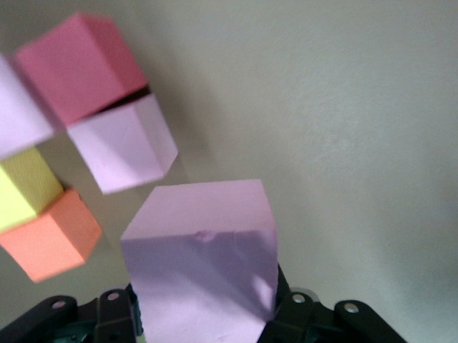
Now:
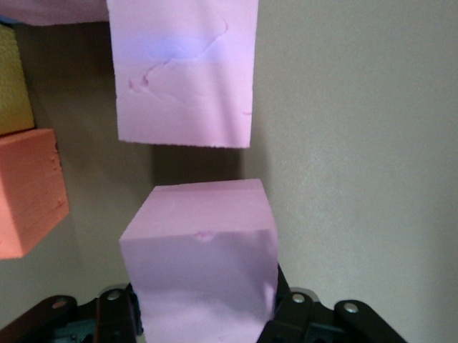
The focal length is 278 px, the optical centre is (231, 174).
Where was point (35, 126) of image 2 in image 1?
[64, 189]
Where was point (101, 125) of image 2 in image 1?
hidden
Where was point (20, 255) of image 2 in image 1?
[84, 262]
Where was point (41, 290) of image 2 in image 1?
[105, 281]
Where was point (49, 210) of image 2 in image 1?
[89, 234]
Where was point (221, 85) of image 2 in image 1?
[138, 151]
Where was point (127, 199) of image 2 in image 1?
[131, 213]
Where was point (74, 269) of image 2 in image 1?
[119, 263]
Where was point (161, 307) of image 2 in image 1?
moved
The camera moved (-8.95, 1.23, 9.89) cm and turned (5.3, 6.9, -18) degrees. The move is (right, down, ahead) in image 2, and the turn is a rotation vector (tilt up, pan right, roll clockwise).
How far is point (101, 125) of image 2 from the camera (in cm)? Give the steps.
In image 1: hidden, so can't triangulate
Depth: about 17.9 cm
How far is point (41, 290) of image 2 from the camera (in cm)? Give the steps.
In image 1: (105, 281)
Lens distortion: small
Without the rotation = (105, 281) rotated by (-5.3, -6.9, 18) degrees = (22, 265)
Parallax in y = 265 - 290 = -25 px
Pixels from centre = 265 - 174 = 91 px
Depth = (focal length * move down - pixels from centre * move ahead) / parallax = (278 * 1.23 - 91 * 9.89) / (-25) = (341.94 - 899.99) / (-25) = -558.05 / (-25) = 22.3 cm
